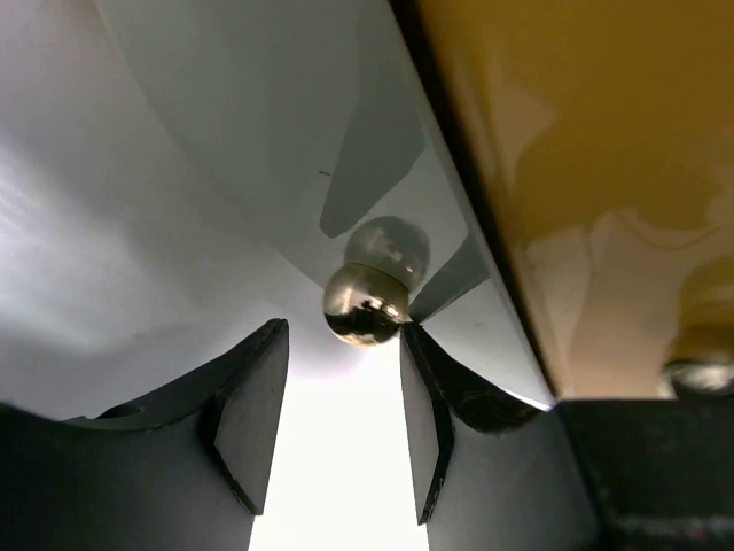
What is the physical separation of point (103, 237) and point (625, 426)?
0.126 metres

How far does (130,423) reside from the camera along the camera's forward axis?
0.207 feet

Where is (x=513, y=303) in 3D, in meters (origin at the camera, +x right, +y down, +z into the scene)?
(0.045, 0.007, 0.132)

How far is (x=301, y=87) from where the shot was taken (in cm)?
10.1

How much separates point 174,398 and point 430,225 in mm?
74

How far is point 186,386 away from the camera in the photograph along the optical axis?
0.293 ft

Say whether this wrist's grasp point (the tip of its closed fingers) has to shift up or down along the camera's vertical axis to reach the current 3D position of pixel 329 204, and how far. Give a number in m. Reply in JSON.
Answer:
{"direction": "up", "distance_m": 0.038}

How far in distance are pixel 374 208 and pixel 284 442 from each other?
127mm

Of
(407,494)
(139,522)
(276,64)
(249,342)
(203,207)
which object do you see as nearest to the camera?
(139,522)

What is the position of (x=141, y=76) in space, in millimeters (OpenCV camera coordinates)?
(-55, -52, 114)

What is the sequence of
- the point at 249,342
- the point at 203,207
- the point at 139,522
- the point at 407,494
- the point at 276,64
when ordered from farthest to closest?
the point at 407,494 > the point at 203,207 > the point at 249,342 > the point at 276,64 > the point at 139,522

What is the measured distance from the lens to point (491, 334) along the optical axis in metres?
0.145

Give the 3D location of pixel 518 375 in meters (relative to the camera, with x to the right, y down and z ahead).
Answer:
(0.056, 0.034, 0.157)

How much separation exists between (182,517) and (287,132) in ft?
0.282

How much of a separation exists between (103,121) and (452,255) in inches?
3.84

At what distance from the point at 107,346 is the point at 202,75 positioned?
0.078 meters

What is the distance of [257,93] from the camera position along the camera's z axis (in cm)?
10.6

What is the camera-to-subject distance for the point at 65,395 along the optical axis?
12.0 cm

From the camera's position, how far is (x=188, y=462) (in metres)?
0.067

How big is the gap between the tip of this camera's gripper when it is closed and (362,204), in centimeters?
4.6

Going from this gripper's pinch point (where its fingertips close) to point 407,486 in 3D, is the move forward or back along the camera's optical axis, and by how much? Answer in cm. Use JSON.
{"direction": "forward", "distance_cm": 17.7}

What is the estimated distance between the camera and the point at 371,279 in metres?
0.137

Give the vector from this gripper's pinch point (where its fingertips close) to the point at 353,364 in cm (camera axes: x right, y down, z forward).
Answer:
(0.3, 2.7, 8.5)

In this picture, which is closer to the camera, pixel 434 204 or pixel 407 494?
pixel 434 204

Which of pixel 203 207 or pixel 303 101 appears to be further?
pixel 203 207

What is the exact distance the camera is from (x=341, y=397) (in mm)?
232
